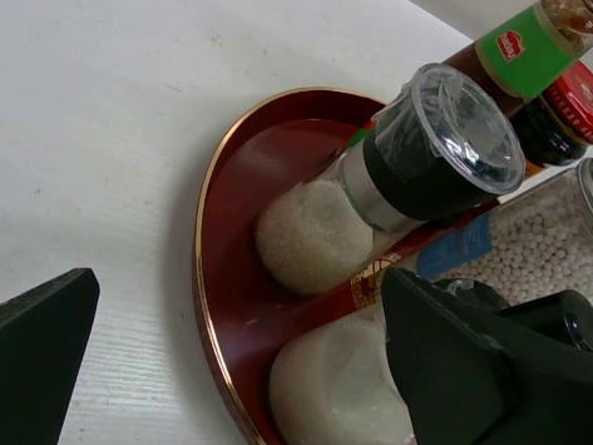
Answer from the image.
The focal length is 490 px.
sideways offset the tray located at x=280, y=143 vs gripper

2.4 cm right

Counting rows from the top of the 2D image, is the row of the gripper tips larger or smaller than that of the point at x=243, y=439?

smaller

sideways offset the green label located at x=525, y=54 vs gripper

13.4 cm right

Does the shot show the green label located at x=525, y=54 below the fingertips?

no

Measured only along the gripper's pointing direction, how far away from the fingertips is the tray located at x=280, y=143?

17.3 cm

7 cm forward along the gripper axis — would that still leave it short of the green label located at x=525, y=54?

yes

